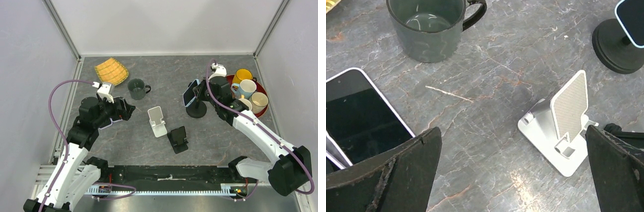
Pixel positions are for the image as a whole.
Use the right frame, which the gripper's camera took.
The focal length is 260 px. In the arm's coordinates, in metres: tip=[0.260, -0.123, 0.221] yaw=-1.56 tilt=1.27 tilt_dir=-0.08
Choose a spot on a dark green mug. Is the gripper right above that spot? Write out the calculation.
Dark green mug: at (428, 15)
Spot straight below the gripper: (473, 170)
Gap right in the picture ≈ -0.081 m
Gap up in the picture ≈ 0.216 m
Picture right, in the arm's axes = (cos(yaw), sin(yaw)) = (cos(-1.56), sin(-1.56)) = (0.011, -1.000)
Picture up, in the arm's axes = (-sin(yaw), cos(yaw)) = (1.000, 0.011)
Move = gap right · picture right + gap up · picture up = -0.081 · (0.011, -1.000) + 0.216 · (1.000, 0.011) = (0.215, 0.083) m
New position = tip + move = (0.260, -0.123) + (0.215, 0.083) = (0.475, -0.040) m
Distance to move = √(0.215² + 0.083²) = 0.230 m
Lined up (within 0.02 m)? 0.230 ≥ 0.02, so no
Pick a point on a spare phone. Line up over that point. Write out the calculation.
Spare phone: at (356, 115)
Spot straight below the gripper: (473, 170)
Gap right in the picture ≈ -0.146 m
Gap up in the picture ≈ 0.059 m
Picture right, in the arm's axes = (cos(yaw), sin(yaw)) = (cos(-1.56), sin(-1.56)) = (0.011, -1.000)
Picture up, in the arm's axes = (-sin(yaw), cos(yaw)) = (1.000, 0.011)
Move = gap right · picture right + gap up · picture up = -0.146 · (0.011, -1.000) + 0.059 · (1.000, 0.011) = (0.057, 0.147) m
New position = tip + move = (0.260, -0.123) + (0.057, 0.147) = (0.317, 0.024) m
Distance to move = √(0.057² + 0.147²) = 0.158 m
Already lined up (within 0.02 m)? 0.158 ≥ 0.02, so no
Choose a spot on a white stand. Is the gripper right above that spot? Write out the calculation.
White stand: at (564, 119)
Spot straight below the gripper: (473, 170)
Gap right in the picture ≈ 0.094 m
Gap up in the picture ≈ 0.051 m
Picture right, in the arm's axes = (cos(yaw), sin(yaw)) = (cos(-1.56), sin(-1.56)) = (0.011, -1.000)
Picture up, in the arm's axes = (-sin(yaw), cos(yaw)) = (1.000, 0.011)
Move = gap right · picture right + gap up · picture up = 0.094 · (0.011, -1.000) + 0.051 · (1.000, 0.011) = (0.052, -0.093) m
New position = tip + move = (0.260, -0.123) + (0.052, -0.093) = (0.312, -0.216) m
Distance to move = √(0.052² + (-0.093)²) = 0.107 m
Lined up (within 0.02 m)? 0.107 ≥ 0.02, so no
